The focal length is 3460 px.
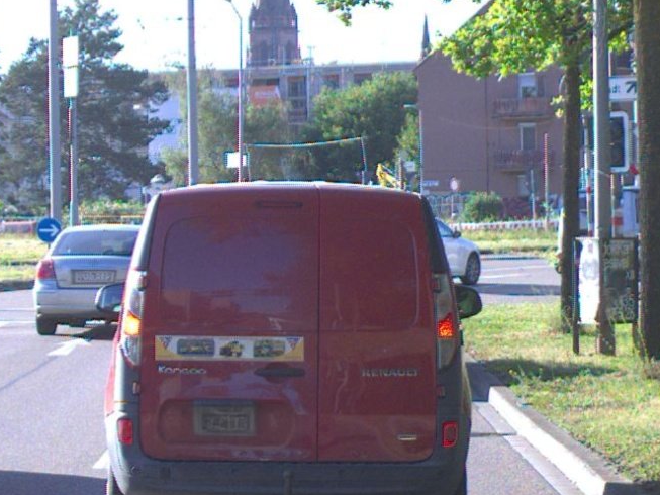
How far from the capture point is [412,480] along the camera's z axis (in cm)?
1586

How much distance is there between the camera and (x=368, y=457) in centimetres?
1586

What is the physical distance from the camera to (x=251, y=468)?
15.8m

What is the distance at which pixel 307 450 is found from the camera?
1564 centimetres

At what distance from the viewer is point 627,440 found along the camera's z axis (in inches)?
908

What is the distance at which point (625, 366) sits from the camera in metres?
33.2

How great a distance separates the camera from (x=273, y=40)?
56.3 metres
